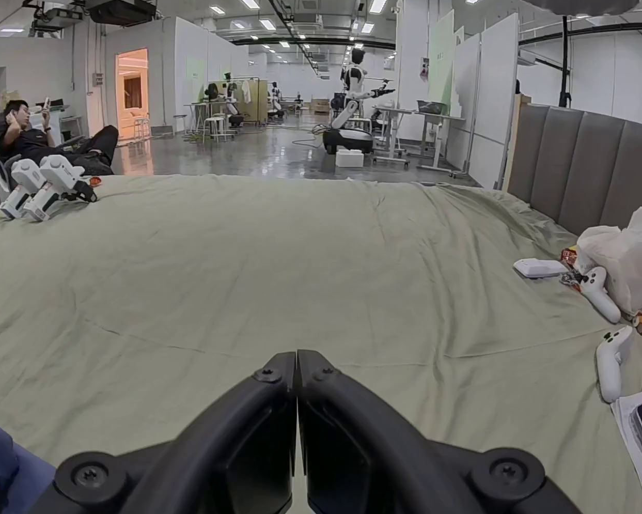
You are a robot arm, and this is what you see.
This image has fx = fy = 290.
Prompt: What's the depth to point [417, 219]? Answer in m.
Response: It's 0.702 meters away.

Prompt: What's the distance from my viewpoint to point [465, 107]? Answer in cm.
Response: It's about 302.6 centimeters away.

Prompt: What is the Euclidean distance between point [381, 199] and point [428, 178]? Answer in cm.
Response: It's about 265.3 centimeters.

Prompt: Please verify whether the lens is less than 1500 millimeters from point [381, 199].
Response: Yes.

